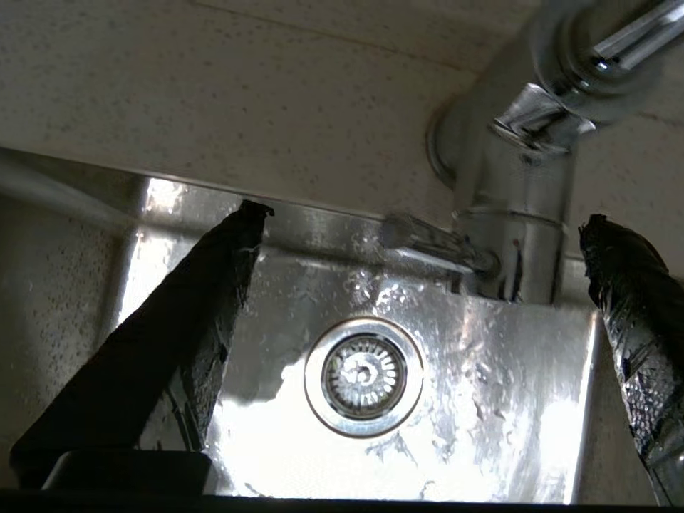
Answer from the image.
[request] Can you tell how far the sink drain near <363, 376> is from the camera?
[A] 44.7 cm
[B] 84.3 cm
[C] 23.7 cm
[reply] [A] 44.7 cm
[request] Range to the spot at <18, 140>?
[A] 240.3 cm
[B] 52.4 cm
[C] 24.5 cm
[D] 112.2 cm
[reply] [C] 24.5 cm
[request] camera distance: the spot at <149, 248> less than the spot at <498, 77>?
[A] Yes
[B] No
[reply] [B] No
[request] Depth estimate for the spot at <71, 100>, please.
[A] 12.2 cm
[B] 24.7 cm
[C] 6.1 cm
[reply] [B] 24.7 cm
